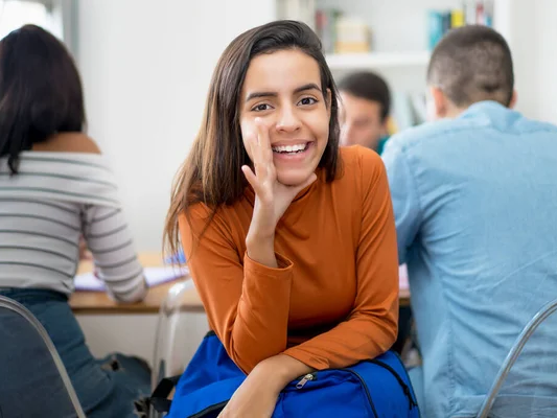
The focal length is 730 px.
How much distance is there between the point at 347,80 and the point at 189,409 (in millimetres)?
2076

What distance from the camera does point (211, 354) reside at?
1.43m

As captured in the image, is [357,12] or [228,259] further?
[357,12]

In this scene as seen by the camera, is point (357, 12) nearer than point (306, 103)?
No

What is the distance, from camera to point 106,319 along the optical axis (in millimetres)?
3297

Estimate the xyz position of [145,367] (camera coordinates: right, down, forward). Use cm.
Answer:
(-41, 49, 222)

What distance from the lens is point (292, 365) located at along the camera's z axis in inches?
50.4

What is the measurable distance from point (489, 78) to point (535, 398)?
86cm

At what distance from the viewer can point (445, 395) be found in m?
1.51

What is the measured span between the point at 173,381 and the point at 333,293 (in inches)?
14.7

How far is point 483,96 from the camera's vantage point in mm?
1888

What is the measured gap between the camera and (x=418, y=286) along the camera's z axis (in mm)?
1665

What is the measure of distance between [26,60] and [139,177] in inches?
71.0

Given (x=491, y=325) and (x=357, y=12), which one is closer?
(x=491, y=325)

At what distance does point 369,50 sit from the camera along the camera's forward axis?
3.69m

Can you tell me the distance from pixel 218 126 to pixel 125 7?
2.36 meters

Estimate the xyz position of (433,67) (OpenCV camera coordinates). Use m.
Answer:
(0.42, -0.38, 1.97)

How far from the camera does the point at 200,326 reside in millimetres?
1932

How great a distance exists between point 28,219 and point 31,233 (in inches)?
1.3

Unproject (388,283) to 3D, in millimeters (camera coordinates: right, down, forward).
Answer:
(214, 146, 1419)

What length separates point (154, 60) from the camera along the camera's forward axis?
3.54 metres

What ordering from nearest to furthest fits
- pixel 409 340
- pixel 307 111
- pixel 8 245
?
1. pixel 307 111
2. pixel 8 245
3. pixel 409 340

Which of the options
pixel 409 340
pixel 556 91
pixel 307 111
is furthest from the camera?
pixel 556 91
